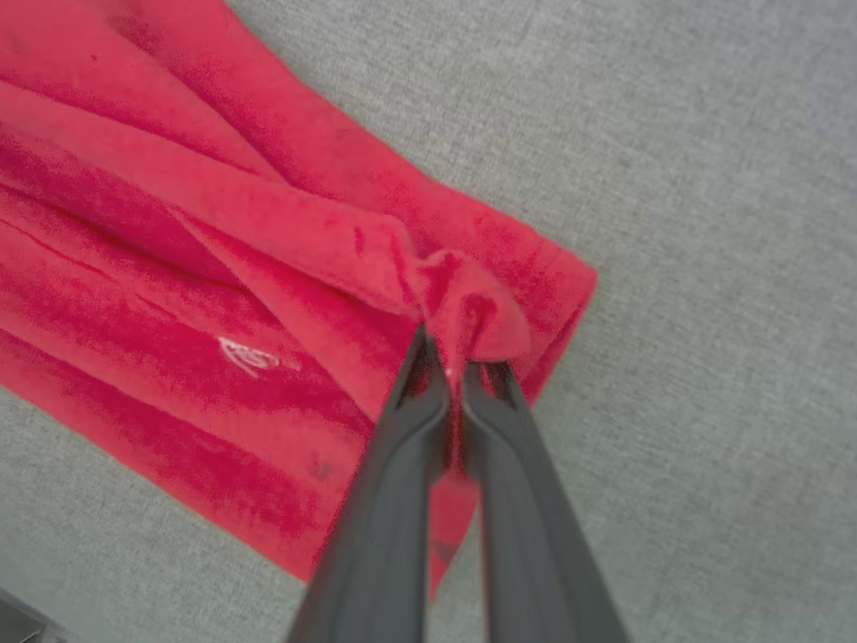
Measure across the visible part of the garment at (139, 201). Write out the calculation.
Actual size ≈ 14.4 cm
Opposite edges: (16, 394), (249, 31)
Apparent size = √((249 − 16)² + (394 − 31)²) = 431 px
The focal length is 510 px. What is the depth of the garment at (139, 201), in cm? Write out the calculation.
Distance from the camera = focal length × actual size / apparent size = 510 × 14.4 / 431 = 17.0 cm
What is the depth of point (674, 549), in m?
0.156
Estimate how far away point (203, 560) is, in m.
0.167
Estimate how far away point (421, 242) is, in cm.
15.5
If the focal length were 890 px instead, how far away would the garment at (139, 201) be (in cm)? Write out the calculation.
Distance from the camera = focal length × actual size / apparent size = 890 × 14.4 / 431 = 29.7 cm
